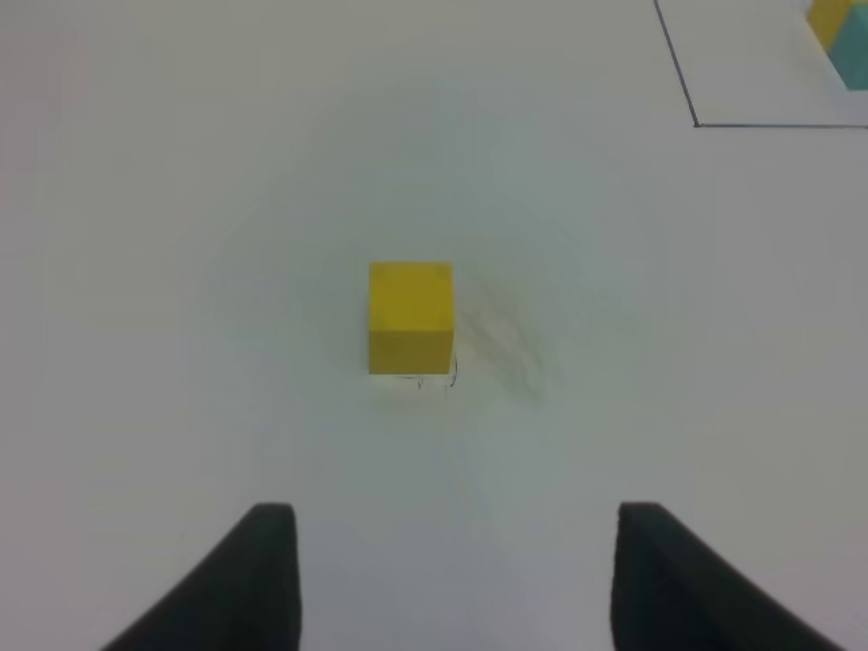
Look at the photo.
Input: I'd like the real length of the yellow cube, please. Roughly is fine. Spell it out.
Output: two inches
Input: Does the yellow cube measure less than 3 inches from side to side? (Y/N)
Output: Y
